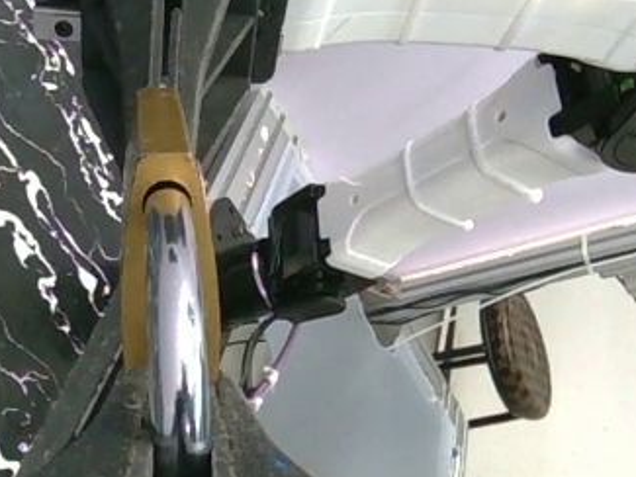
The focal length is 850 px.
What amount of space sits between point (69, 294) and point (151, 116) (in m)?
0.42

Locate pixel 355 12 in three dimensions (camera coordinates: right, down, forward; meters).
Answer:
(0.015, -0.097, 0.378)

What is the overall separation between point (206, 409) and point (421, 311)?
2.979 ft

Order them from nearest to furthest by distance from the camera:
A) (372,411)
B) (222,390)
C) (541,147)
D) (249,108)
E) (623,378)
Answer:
(222,390)
(541,147)
(249,108)
(372,411)
(623,378)

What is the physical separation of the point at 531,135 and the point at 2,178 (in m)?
0.32

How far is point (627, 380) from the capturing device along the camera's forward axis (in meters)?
2.79

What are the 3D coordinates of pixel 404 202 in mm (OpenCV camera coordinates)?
(53, -23, 563)

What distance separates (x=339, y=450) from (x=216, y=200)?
0.28m

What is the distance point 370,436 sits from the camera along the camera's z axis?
922 mm

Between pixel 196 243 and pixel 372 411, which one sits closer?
pixel 196 243

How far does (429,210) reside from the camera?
0.56 meters

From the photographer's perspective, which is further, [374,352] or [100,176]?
[374,352]

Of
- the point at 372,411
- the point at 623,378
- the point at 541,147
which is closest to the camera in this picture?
the point at 541,147

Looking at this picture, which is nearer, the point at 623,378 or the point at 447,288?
the point at 447,288

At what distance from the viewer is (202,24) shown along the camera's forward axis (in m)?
0.21

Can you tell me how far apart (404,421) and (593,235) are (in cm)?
30.0

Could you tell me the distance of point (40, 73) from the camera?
0.59 m

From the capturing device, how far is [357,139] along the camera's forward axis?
0.94m

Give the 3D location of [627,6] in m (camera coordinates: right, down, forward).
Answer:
(0.131, -0.099, 0.392)

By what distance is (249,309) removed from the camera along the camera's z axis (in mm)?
669

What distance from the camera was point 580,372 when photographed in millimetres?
2820

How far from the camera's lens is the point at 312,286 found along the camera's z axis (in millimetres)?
625

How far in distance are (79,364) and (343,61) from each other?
1.527 feet
